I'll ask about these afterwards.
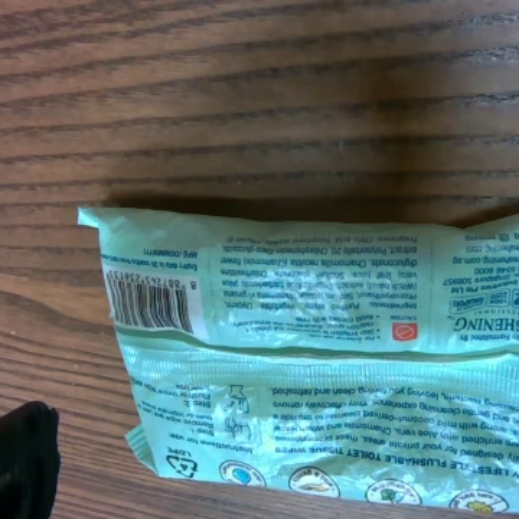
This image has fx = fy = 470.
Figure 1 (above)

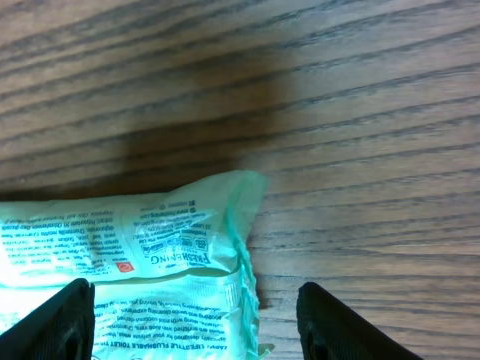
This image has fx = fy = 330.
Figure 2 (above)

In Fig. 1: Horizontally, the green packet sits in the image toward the right.
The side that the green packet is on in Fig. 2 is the left.
